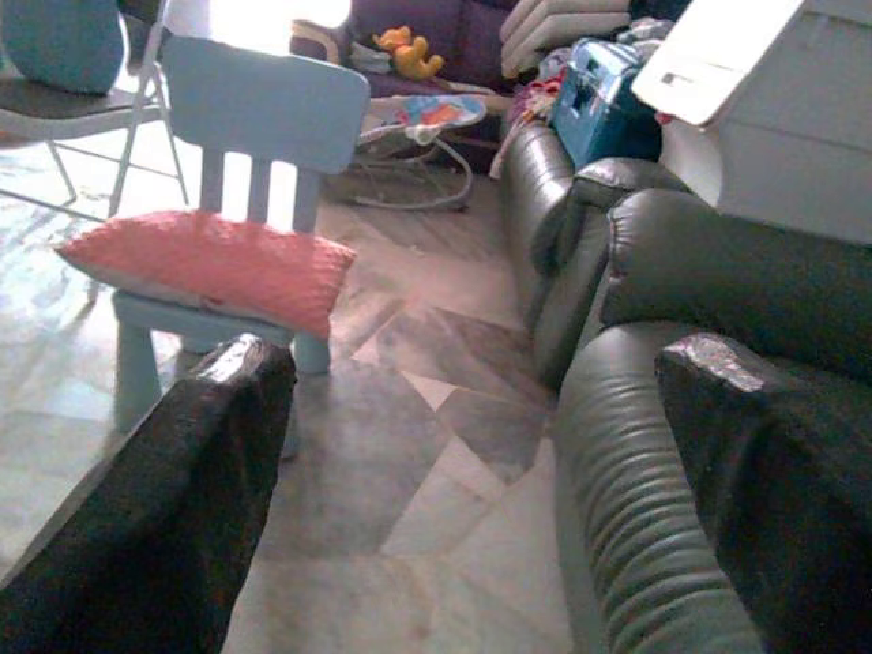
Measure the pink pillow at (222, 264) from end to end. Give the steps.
Real span ≈ 40.6 cm
Opposite edges: (89, 233), (339, 292)
Span in the image = √((339 - 89)² + (292 - 233)²) = 257 px
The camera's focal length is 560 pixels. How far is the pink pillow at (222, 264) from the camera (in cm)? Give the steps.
Depth = focal length · real span / span in the image = 560 · 40.6 / 257 = 88.5 cm
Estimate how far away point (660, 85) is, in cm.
92.7
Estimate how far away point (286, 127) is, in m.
0.973
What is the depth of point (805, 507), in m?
0.065
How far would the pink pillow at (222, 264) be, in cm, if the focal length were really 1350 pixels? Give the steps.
Depth = focal length · real span / span in the image = 1350 · 40.6 / 257 = 213.3 cm
